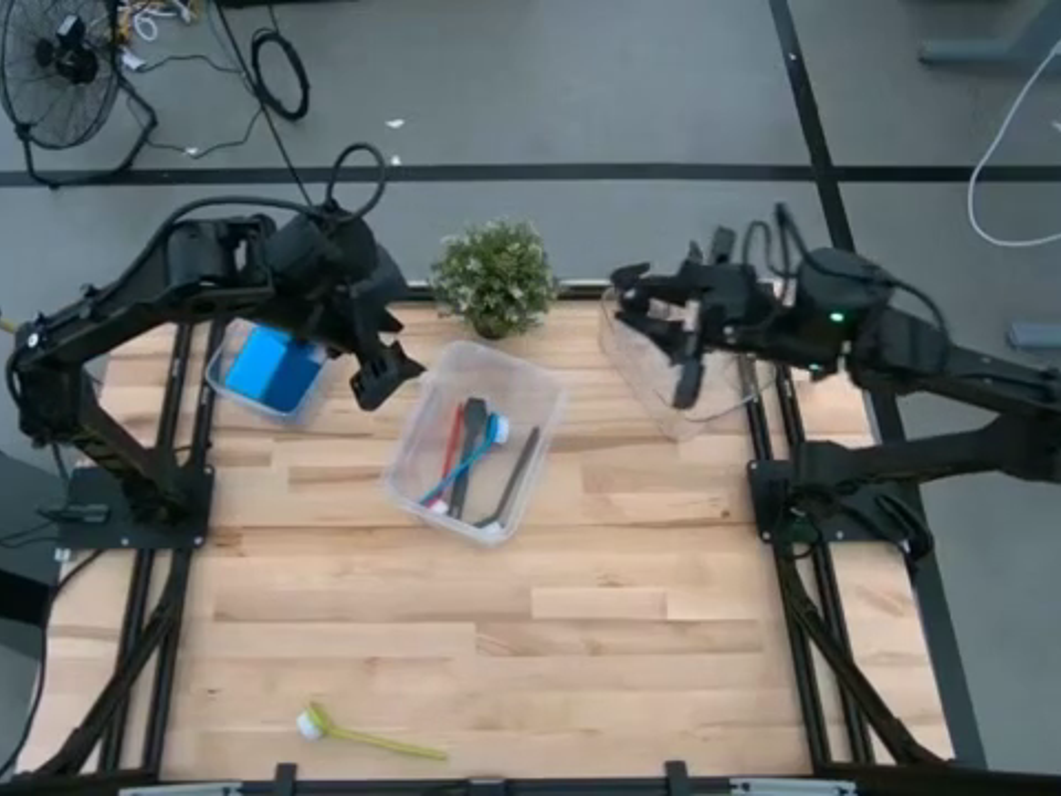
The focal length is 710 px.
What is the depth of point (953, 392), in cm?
66.6
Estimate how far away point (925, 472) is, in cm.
82.3
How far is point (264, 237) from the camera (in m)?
0.582
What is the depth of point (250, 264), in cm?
57.2
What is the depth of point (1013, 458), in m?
0.735
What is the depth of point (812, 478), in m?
0.900
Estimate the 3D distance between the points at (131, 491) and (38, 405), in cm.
26.9
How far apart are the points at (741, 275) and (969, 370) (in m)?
0.241
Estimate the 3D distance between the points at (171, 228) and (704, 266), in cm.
48.6
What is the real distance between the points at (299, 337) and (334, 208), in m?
0.131
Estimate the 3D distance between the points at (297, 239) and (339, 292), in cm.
10.3
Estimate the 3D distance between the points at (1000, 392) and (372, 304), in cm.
58.6
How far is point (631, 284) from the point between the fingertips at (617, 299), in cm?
2.0
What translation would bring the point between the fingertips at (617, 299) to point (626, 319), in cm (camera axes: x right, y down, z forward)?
0.6, 2.2, -1.2
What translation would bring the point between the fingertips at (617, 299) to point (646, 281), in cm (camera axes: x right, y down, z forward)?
2.7, -1.6, -1.0
